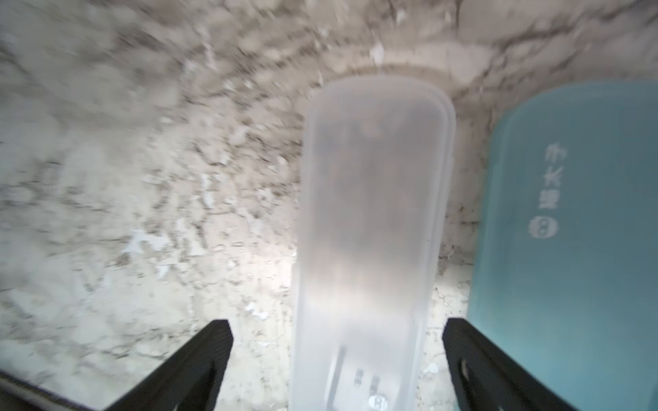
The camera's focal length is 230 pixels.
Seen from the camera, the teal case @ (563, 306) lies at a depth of 11.4 cm.
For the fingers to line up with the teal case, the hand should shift 11.5 cm right.
